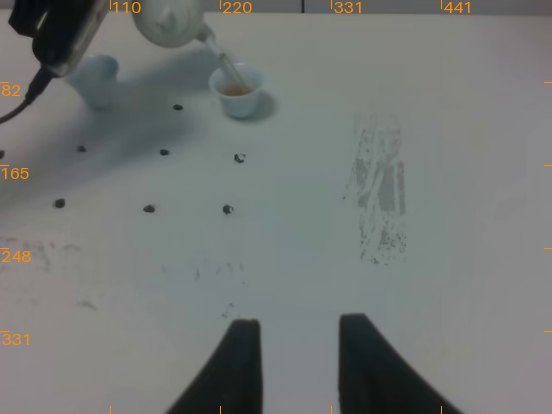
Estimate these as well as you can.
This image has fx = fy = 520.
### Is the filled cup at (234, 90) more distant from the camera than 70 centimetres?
no

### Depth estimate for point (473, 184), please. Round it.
roughly 49 centimetres

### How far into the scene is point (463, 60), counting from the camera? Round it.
roughly 61 centimetres

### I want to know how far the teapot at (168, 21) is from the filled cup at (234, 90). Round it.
roughly 10 centimetres

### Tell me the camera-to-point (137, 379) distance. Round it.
roughly 38 centimetres

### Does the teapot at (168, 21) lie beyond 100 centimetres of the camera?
no

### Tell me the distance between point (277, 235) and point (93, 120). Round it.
roughly 26 centimetres

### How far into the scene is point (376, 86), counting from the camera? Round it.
roughly 59 centimetres

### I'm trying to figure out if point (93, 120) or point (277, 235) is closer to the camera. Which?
point (277, 235)

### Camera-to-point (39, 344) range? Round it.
roughly 41 centimetres

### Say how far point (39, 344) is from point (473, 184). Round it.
roughly 40 centimetres

